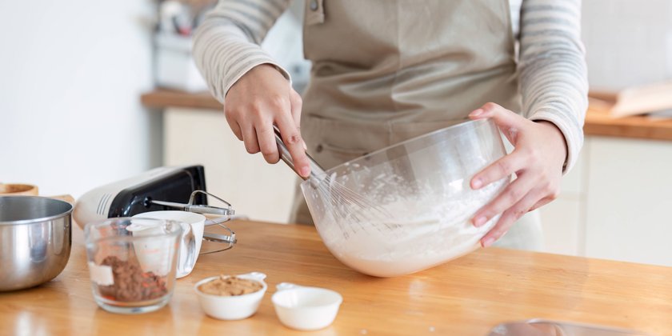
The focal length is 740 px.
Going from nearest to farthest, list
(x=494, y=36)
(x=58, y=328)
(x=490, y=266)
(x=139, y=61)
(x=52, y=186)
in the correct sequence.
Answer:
(x=58, y=328) → (x=490, y=266) → (x=494, y=36) → (x=52, y=186) → (x=139, y=61)

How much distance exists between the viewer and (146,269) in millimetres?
748

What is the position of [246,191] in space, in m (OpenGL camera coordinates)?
(-0.28, -0.07, -2.31)

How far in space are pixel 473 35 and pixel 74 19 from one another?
1.12 m

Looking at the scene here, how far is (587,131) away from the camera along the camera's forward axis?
1.94 metres

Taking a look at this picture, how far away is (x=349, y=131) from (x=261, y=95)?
1.03 ft

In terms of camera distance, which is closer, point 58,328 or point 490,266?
point 58,328

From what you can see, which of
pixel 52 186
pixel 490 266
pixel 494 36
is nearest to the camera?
pixel 490 266

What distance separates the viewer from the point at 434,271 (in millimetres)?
930

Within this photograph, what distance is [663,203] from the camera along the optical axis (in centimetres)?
193

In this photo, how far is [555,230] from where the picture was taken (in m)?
2.04

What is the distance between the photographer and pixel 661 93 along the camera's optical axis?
80.7 inches

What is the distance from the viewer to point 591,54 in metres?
2.46

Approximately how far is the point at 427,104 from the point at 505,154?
34cm

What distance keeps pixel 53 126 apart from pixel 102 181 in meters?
0.28

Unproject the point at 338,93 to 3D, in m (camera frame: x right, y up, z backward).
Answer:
(0.00, 0.12, -1.23)

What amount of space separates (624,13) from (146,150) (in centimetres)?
160

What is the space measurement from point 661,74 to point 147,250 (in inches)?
83.0

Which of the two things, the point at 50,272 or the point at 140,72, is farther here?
the point at 140,72

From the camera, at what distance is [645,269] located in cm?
97

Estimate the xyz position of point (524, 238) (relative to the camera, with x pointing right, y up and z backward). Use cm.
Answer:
(31, -12, -122)

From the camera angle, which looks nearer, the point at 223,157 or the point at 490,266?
the point at 490,266

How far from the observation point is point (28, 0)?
5.41 feet
